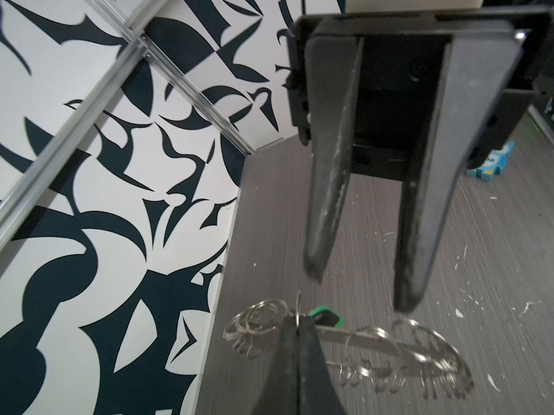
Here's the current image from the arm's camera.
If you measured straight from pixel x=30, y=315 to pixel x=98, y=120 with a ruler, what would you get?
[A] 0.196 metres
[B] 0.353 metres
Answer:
[B]
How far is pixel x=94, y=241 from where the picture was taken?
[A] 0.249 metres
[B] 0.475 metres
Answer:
[B]
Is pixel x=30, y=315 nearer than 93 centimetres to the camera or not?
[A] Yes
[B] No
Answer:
[A]
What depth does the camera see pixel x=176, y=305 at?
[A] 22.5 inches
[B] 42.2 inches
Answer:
[A]
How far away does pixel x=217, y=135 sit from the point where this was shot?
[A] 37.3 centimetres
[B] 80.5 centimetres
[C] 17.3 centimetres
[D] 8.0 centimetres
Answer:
[B]
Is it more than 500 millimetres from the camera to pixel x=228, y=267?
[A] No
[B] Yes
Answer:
[B]
